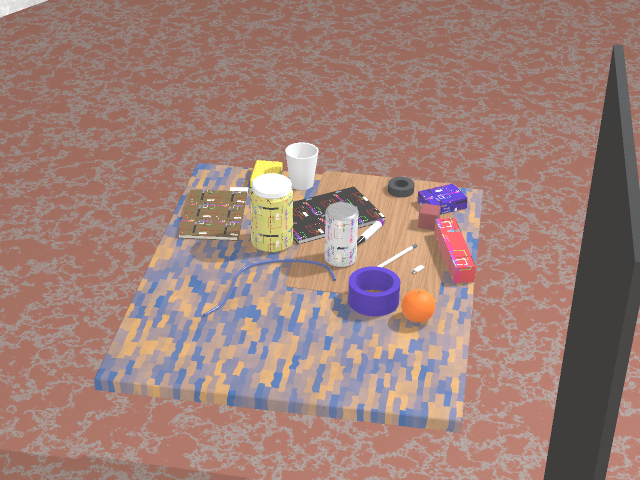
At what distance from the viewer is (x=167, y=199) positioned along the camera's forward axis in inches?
173.92

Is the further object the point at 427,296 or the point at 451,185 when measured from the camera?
the point at 451,185

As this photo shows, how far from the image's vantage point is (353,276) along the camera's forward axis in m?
2.43

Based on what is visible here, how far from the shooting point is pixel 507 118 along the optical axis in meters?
4.97

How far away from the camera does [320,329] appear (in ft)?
7.77

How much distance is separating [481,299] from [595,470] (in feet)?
5.91

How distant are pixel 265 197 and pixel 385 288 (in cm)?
30.5

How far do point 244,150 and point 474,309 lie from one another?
1259 millimetres

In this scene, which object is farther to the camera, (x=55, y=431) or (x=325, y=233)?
(x=55, y=431)

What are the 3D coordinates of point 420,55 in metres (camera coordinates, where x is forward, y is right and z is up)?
(5.454, 0.442, 0.812)

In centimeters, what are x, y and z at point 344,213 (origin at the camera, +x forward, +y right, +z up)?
(248.5, 4.9, 5.3)

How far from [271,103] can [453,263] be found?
266.9cm

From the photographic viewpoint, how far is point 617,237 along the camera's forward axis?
2174 mm

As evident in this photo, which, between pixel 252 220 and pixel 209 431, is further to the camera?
pixel 209 431

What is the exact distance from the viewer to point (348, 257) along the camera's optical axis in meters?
2.53

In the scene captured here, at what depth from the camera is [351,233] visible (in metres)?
2.50

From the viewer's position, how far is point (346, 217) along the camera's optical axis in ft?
8.12

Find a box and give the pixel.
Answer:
(444,198)
